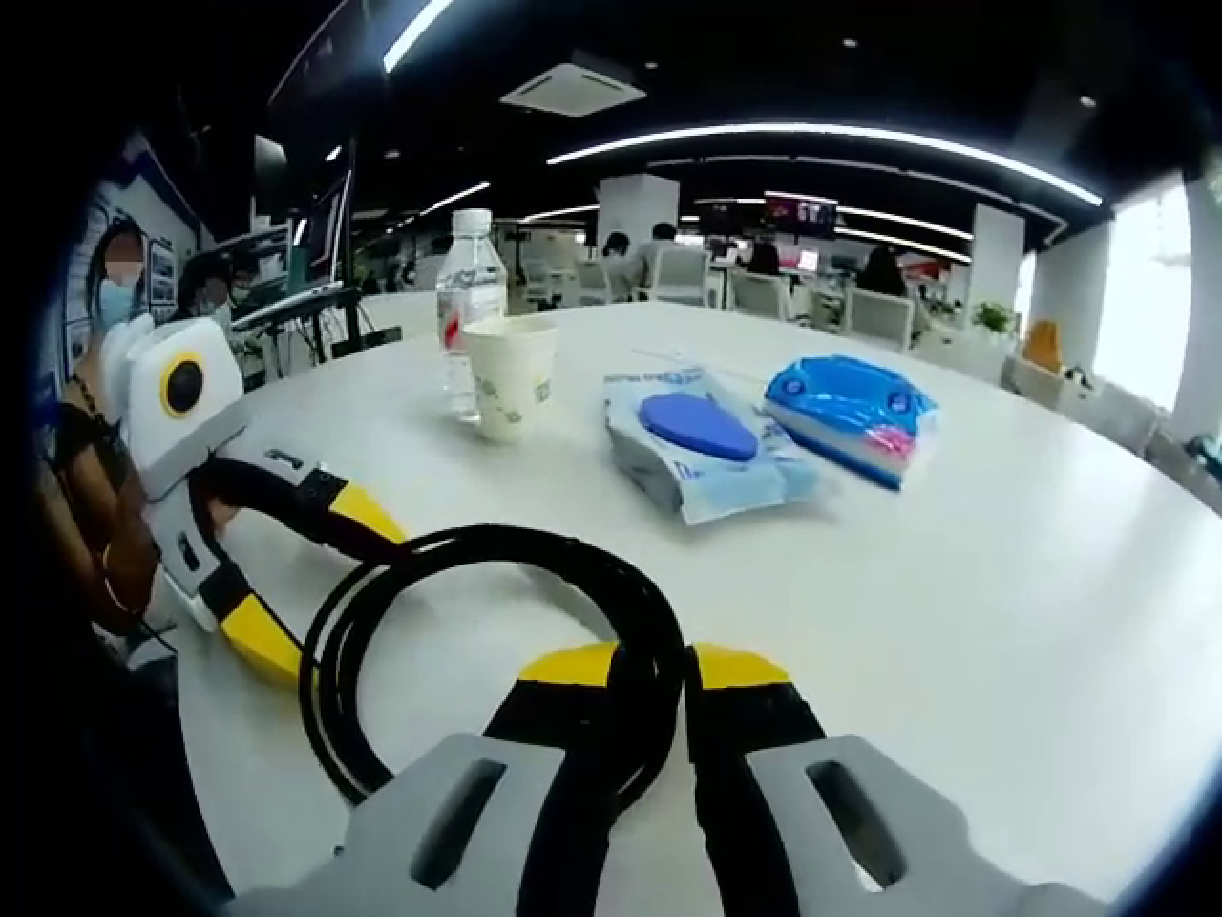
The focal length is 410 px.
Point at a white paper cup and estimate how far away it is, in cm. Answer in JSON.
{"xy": [510, 379], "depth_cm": 25.8}
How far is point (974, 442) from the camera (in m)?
0.358
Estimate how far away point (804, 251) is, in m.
2.740
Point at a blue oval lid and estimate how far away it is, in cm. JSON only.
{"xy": [703, 444], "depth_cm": 25.4}
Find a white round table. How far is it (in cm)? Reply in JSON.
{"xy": [993, 574], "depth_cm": 17.7}
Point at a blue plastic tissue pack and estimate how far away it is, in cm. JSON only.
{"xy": [852, 413], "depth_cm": 27.7}
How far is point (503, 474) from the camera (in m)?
0.259
